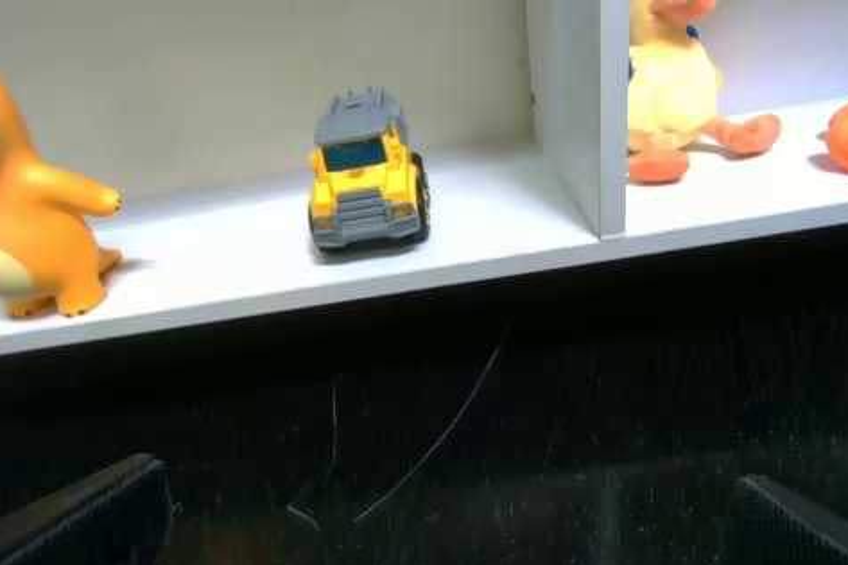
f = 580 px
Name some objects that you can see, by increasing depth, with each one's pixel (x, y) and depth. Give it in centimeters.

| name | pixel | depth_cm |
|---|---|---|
| yellow toy truck | [368, 185] | 29.0 |
| yellow duck plush toy | [673, 90] | 32.7 |

